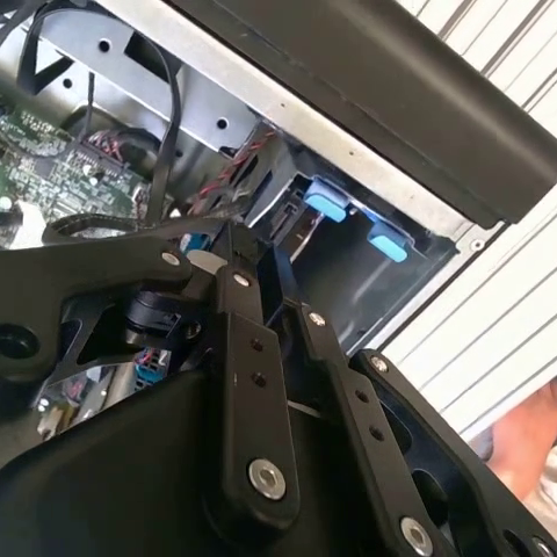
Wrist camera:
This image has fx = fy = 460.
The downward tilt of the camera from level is 59°.
